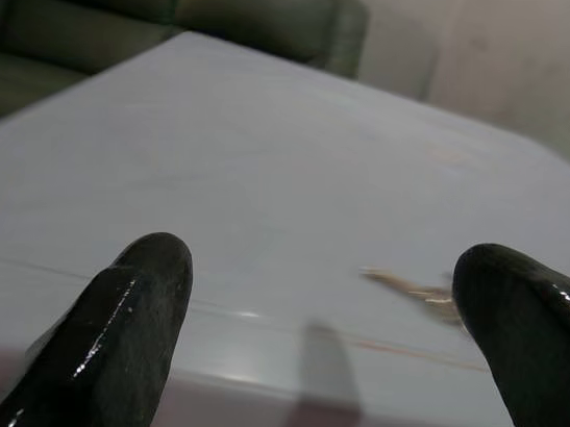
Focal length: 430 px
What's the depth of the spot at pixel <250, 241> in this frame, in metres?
It's 0.215 m away.

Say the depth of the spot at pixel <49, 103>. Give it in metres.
Its depth is about 0.289 m.

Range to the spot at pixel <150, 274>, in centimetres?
Close to 7.7 cm.

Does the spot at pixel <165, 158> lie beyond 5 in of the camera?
Yes.

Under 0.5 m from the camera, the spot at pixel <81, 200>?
Yes.

